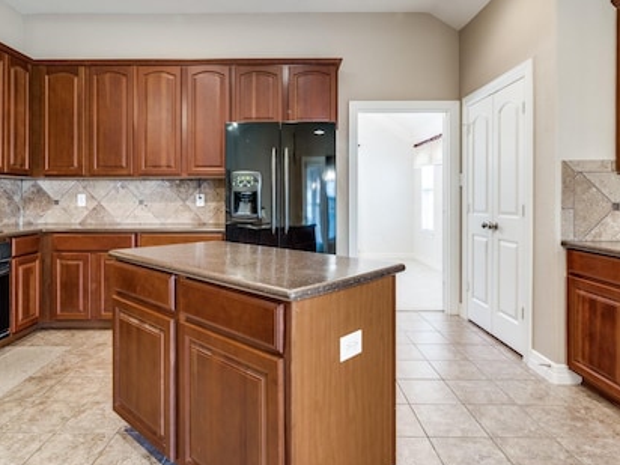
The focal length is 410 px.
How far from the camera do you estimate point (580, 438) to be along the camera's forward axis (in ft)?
7.21

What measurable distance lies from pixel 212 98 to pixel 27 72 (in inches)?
69.1

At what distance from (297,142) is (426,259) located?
194 inches

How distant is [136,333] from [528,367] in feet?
8.77

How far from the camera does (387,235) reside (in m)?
8.49

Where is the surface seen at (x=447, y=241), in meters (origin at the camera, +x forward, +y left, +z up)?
(4.35, -1.40, -0.08)

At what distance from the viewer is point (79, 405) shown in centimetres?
239

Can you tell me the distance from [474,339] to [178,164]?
3.12 m

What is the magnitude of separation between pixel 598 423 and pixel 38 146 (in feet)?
15.5

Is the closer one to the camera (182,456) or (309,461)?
(309,461)

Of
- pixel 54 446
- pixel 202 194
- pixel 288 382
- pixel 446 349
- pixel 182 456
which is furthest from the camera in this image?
pixel 202 194

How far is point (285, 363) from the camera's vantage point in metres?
1.23

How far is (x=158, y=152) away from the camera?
3.87 m

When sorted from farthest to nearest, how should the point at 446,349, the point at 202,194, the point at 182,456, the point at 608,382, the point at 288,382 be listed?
the point at 202,194, the point at 446,349, the point at 608,382, the point at 182,456, the point at 288,382

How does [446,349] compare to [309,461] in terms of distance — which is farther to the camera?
[446,349]

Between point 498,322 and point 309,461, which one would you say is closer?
point 309,461

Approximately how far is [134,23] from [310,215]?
9.01 ft

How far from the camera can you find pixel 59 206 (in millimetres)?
4138

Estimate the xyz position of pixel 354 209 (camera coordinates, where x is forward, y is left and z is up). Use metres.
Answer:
(4.28, -0.44, 0.24)

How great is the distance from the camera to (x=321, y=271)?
4.89 feet

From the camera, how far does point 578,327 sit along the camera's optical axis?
8.84 ft

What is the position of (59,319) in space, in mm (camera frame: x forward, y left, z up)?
(3661, 2292, -789)

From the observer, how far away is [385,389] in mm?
1636
